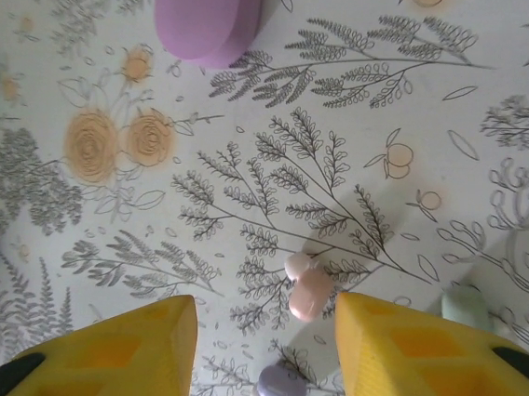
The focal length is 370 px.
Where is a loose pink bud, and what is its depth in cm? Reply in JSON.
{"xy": [307, 293], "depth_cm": 14.2}
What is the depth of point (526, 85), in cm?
12.1
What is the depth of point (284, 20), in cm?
15.3
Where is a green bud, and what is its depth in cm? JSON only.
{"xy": [467, 306], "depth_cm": 12.1}
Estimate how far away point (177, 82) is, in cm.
17.7
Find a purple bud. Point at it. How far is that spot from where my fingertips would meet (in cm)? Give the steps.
Where the fingertips would meet: at (266, 311), depth ≈ 9.3 cm
Purple bud: at (278, 380), depth ≈ 15.6 cm
Forward = object depth - fingertip depth = 15.6 - 9.3 = 6.3 cm
Right of the fingertips ≈ 0.6 cm
Down from the fingertips ≈ 5.4 cm
Total distance = √(forward² + right² + down²) = √(6.3² + 0.6² + 5.4²) = 8.3 cm
